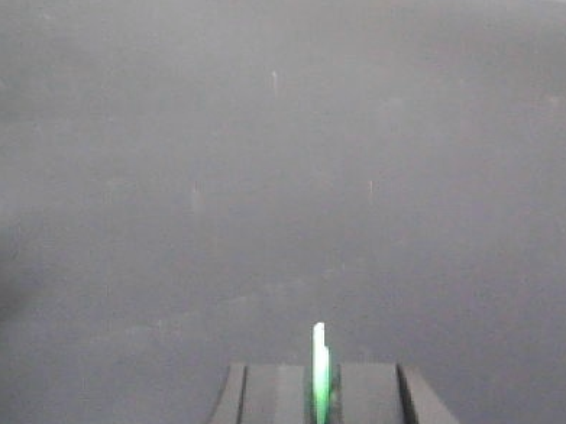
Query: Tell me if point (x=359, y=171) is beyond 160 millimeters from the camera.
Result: yes
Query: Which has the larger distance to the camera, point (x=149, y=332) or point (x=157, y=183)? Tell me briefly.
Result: The more distant is point (x=157, y=183).
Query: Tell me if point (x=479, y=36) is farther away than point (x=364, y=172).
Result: yes
